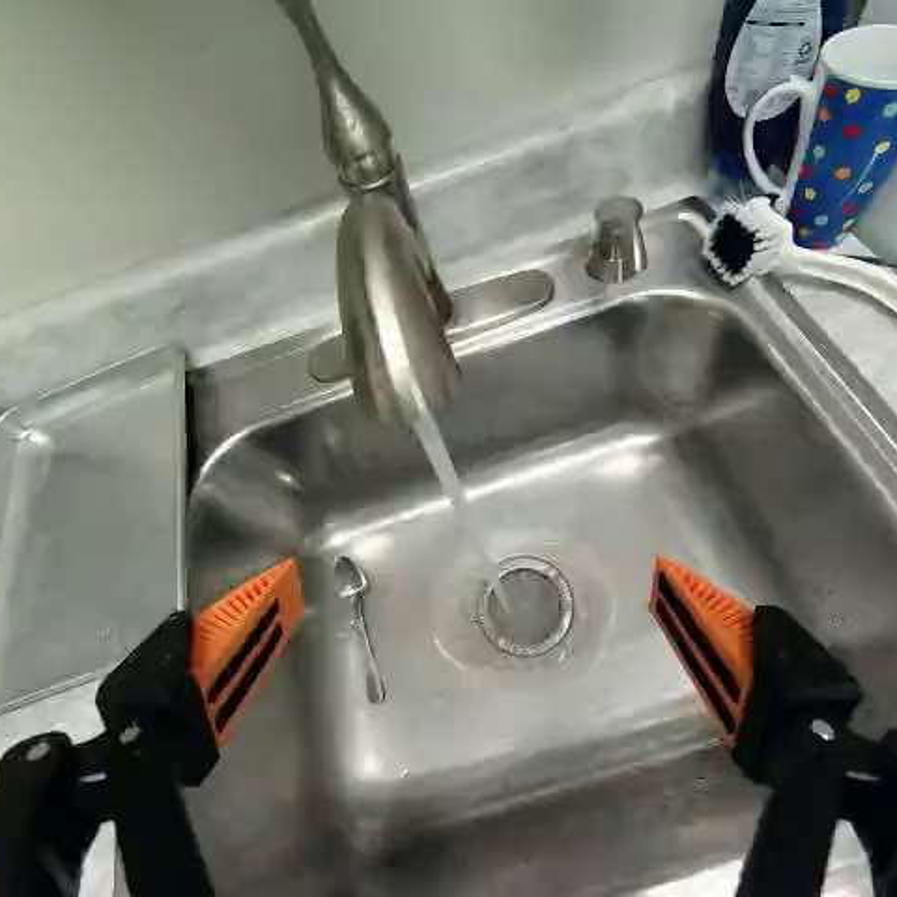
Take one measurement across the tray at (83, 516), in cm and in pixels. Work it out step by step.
True size ~ 32.0 cm
Edge pixels: (49, 691), (113, 367)
Size in pixels = sqrt((113 - 49)**2 + (691 - 367)**2) = 330 px
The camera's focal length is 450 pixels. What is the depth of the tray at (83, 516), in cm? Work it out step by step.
Distance = focal length * true size / size in pixels = 450 * 32.0 / 330 = 43.6 cm
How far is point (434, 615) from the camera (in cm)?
54.4
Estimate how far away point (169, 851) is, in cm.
8.1
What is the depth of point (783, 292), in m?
0.395
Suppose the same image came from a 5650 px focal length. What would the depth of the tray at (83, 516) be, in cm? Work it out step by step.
Distance = focal length * true size / size in pixels = 5650 * 32.0 / 330 = 547.9 cm
